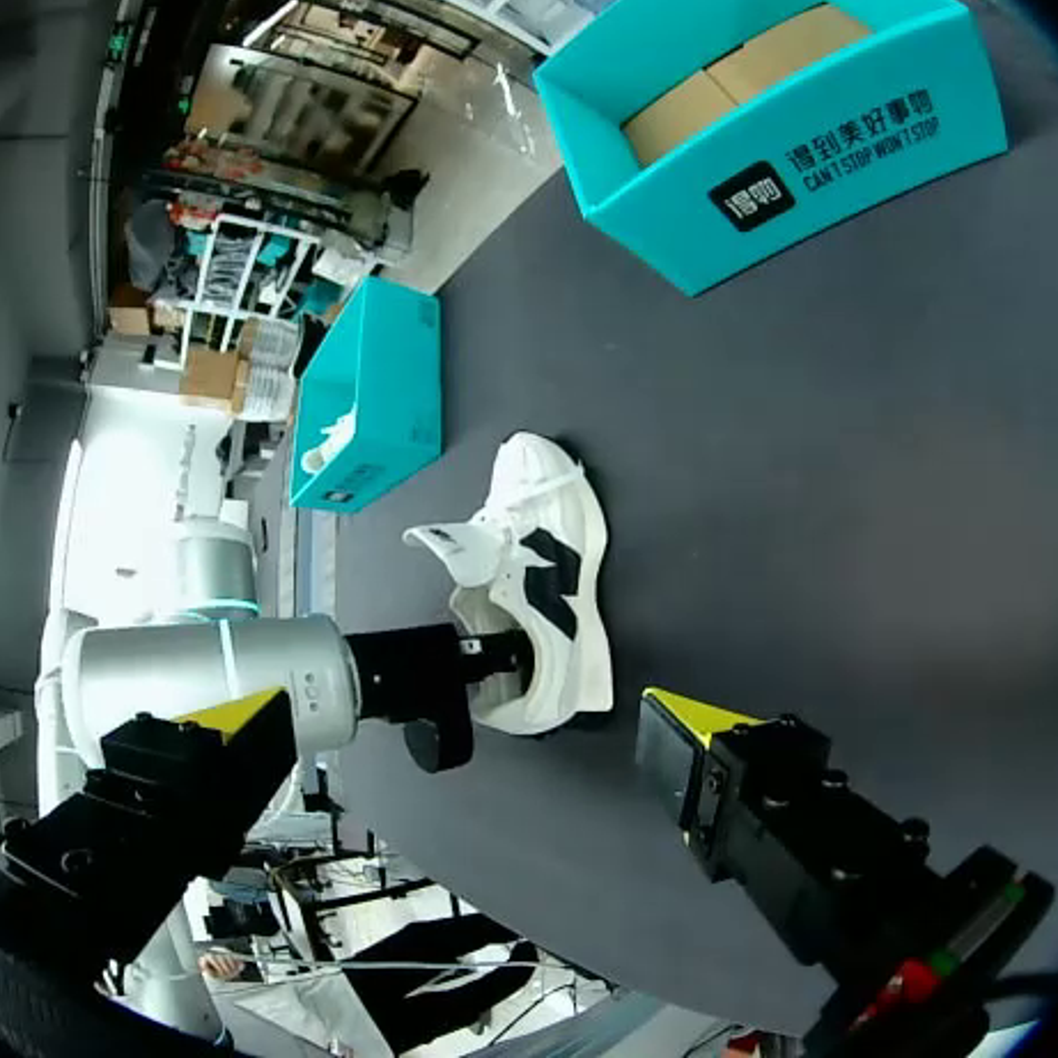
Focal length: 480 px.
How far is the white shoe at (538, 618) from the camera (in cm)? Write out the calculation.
Physical size ≈ 21.5 cm
Opposite edges: (490, 493), (576, 713)
Size in pixels = √((576 - 490)² + (713 - 493)²) = 236 px
Depth = focal length × physical size / size in pixels = 480 × 21.5 / 236 = 43.7 cm
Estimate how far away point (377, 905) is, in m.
2.459
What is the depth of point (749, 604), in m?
0.306
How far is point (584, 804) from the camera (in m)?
0.404
